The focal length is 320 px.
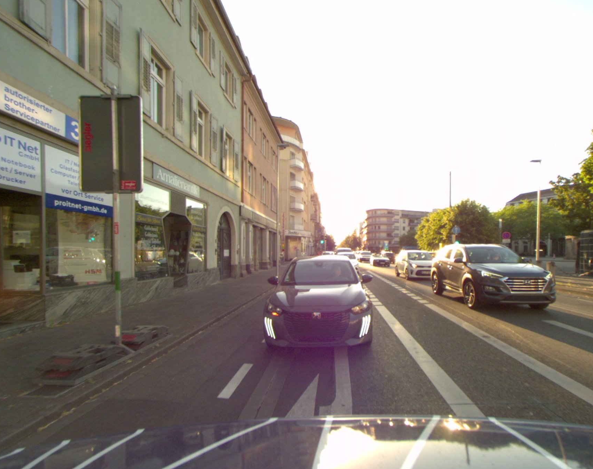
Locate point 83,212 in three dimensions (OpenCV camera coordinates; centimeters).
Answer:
(-428, -42, 700)

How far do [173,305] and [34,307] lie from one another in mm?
3506

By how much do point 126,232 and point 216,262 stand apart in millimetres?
5930

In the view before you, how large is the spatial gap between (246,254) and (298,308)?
1486 cm

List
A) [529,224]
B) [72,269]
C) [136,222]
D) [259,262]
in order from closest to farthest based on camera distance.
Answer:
[72,269]
[136,222]
[259,262]
[529,224]

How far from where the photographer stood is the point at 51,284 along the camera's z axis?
6585 millimetres

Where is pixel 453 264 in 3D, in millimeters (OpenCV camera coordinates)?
(4353, 822, 8237)

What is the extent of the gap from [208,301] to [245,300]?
1099 mm

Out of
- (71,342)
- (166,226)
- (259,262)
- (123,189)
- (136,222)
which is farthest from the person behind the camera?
(259,262)

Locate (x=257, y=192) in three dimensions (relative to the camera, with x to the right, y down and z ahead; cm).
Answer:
(-240, -265, 2113)

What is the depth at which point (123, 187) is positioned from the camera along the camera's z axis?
4.39 m

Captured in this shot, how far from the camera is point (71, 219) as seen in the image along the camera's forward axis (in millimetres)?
6692

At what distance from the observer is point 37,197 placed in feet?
19.6

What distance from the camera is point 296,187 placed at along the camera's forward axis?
4606 cm

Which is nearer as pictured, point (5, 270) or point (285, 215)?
point (5, 270)

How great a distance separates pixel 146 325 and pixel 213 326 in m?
1.38

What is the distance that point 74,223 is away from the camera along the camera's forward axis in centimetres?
748

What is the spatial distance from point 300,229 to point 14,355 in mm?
41814

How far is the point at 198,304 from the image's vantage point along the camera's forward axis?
9311 mm

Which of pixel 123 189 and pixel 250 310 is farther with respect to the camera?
pixel 250 310

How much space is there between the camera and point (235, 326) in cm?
689

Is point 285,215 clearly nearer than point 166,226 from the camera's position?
No

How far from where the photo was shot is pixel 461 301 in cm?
765
